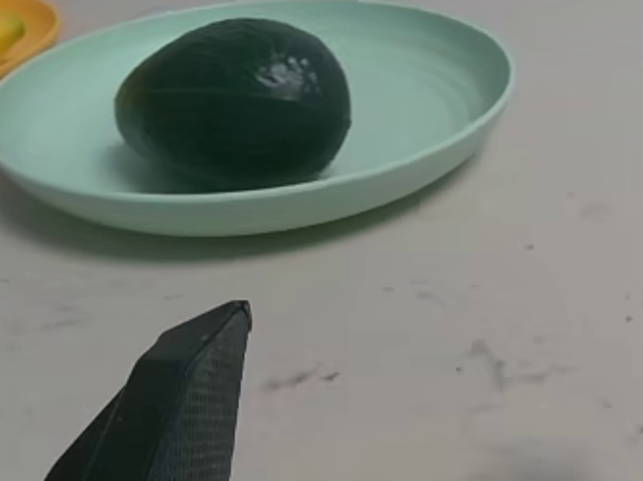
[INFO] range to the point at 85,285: 224 millimeters
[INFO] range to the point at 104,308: 214 millimeters
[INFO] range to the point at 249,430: 171 millimeters
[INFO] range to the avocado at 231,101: 218 millimeters
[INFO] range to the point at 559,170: 252 millimeters
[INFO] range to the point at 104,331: 204 millimeters
